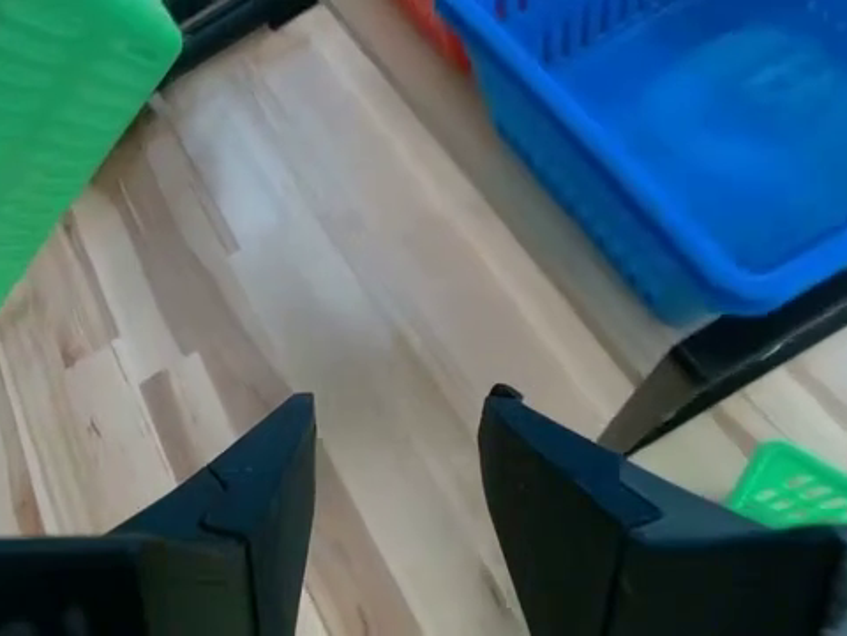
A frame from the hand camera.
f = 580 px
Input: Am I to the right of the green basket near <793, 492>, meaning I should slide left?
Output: no
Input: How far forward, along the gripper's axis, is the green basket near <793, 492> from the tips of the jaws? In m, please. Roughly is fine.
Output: around 0.10 meters
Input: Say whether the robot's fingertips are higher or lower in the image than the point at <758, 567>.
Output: higher
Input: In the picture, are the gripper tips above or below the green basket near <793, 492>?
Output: above
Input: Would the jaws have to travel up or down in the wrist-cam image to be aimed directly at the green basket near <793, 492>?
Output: down
